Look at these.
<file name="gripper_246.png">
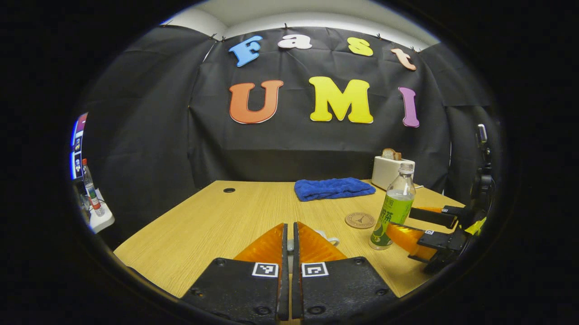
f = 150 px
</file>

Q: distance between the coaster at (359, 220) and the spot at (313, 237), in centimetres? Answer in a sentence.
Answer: I'd say 30 cm.
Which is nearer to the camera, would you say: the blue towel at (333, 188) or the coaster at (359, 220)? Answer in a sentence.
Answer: The nearer one is the coaster.
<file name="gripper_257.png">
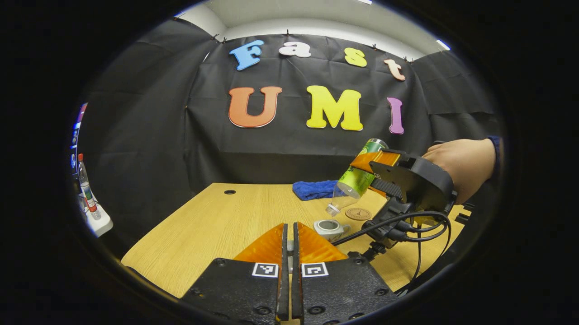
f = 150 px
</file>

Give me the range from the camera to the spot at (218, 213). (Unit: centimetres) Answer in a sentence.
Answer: Its depth is about 39 cm.
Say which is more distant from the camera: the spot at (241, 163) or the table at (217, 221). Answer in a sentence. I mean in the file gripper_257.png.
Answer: The spot at (241, 163) is further.
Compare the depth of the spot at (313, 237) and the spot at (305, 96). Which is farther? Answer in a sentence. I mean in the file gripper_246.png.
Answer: It would be the spot at (305, 96).
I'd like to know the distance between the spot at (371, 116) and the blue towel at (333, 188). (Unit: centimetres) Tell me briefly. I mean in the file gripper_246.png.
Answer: 47 cm
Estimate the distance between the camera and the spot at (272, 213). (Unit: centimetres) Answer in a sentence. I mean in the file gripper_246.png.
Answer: The depth is 41 cm.
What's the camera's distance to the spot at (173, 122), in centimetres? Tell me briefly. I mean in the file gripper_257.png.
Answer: 57 cm from the camera.
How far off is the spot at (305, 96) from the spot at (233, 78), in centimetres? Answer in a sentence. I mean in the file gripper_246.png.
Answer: The distance is about 47 cm.
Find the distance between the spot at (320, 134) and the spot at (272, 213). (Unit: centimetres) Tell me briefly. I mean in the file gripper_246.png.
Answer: About 46 cm apart.
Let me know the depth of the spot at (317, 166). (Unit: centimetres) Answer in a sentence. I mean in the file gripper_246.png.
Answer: The spot at (317, 166) sits about 68 cm away.
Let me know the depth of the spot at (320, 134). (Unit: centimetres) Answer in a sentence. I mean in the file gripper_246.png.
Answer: I'd say 66 cm.
